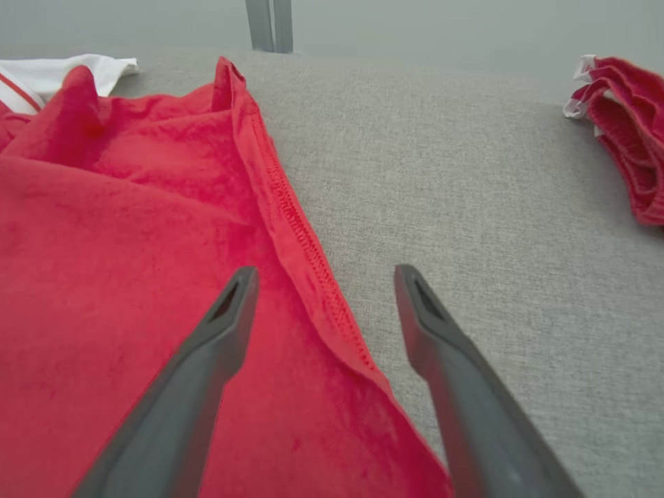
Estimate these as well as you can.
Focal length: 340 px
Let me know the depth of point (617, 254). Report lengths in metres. approximately 0.190 metres
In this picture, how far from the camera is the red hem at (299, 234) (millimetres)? approximately 149 millimetres
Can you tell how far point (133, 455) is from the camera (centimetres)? approximately 5.3 centimetres
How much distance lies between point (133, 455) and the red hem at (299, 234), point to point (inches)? approximately 4.2 inches
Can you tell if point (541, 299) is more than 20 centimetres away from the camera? no
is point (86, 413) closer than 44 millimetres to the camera no
